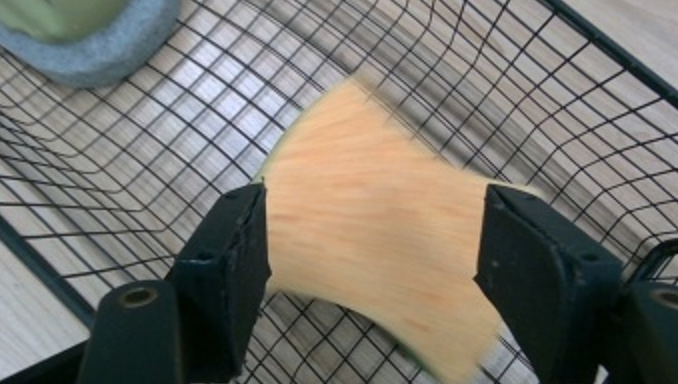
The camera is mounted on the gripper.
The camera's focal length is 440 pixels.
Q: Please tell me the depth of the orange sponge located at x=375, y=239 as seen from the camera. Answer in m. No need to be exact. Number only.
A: 0.16
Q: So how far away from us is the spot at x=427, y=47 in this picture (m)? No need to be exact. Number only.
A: 0.20
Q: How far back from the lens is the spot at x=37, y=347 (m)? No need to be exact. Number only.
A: 0.18
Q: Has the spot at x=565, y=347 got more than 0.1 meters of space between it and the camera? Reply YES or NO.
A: NO.
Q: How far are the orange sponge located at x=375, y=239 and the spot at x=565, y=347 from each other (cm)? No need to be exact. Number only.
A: 9
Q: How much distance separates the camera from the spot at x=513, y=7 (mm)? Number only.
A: 203
